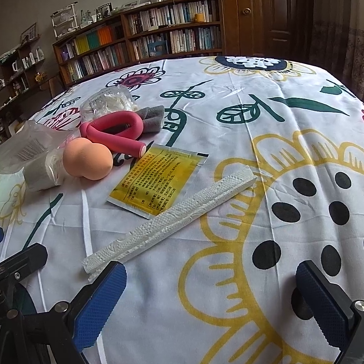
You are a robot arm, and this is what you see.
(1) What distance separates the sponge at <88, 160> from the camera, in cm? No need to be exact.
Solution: 15 cm
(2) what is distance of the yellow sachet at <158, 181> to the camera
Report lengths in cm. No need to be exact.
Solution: 16 cm
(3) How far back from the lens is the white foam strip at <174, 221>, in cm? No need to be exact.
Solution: 13 cm
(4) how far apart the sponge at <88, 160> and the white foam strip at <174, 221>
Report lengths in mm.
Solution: 98 mm
